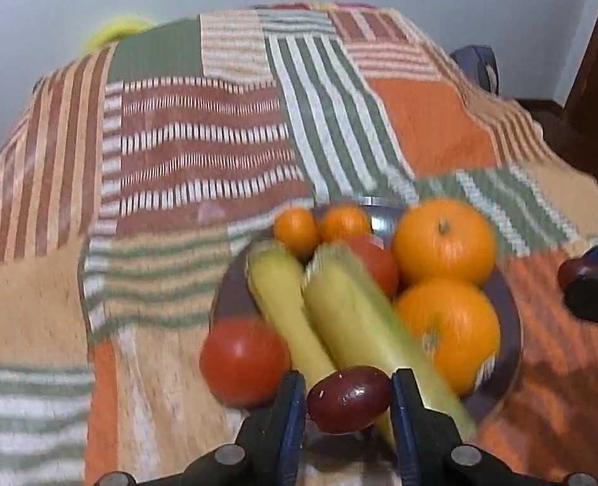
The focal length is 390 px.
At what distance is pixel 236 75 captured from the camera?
0.423 meters

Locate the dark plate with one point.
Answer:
[508, 330]

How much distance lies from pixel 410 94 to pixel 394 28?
0.195 meters

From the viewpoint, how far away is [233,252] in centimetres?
29.4

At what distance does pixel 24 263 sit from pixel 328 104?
0.342 meters

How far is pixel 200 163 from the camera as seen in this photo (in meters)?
0.345

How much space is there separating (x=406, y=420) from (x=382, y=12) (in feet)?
2.179

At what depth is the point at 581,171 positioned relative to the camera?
1.469 metres

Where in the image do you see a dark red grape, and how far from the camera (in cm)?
(349, 400), 10.7 cm

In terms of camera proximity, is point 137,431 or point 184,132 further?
point 184,132

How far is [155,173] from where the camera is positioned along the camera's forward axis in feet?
1.122

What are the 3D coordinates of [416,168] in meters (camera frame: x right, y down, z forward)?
(0.113, -0.075, 0.367)

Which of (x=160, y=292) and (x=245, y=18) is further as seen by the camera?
(x=245, y=18)

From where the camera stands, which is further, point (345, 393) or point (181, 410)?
point (181, 410)

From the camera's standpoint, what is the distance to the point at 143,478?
172 millimetres

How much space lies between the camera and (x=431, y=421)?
86 mm

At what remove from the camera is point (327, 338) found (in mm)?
177

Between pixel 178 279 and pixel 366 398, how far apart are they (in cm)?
20.0

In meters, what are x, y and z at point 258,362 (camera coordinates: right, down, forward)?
(-0.020, 0.056, 0.177)
